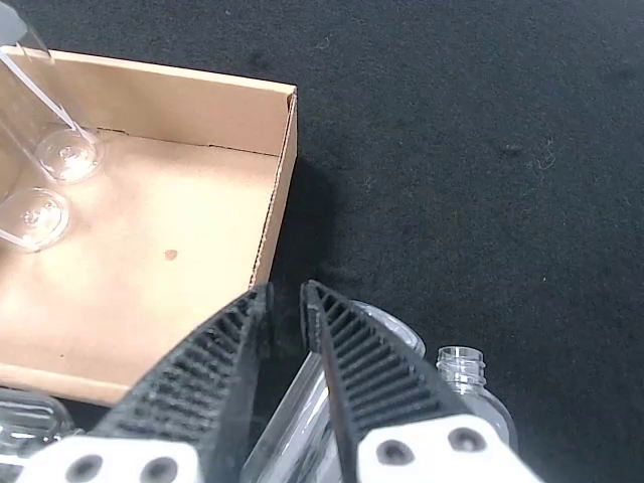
how far behind the spot at (193, 85), depth-wise, is the spot at (392, 59)? A rough figure will do.

75 millimetres.

Camera-wise, the spot at (394, 117) or the spot at (81, 259), which is closer?

The spot at (81, 259).

For the log: distance between the spot at (496, 102) and the spot at (81, 259)? A rough figure will do.

249 millimetres.

